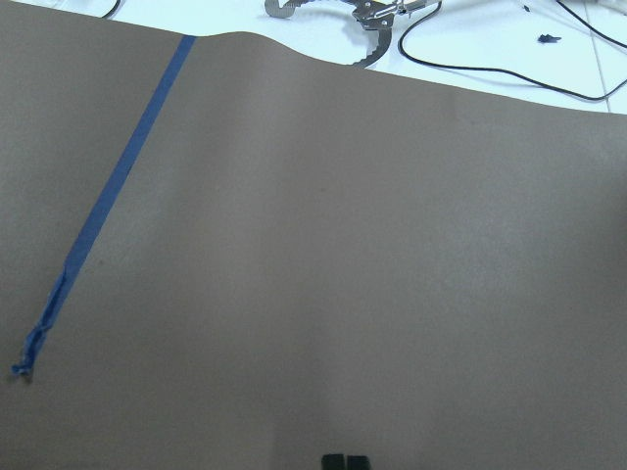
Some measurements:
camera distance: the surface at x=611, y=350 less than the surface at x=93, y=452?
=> No
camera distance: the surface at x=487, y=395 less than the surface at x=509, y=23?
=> Yes
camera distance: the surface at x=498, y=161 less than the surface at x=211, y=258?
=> No
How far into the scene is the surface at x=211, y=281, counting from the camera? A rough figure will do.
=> 0.24 meters
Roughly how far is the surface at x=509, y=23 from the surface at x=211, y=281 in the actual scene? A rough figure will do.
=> 0.53 meters
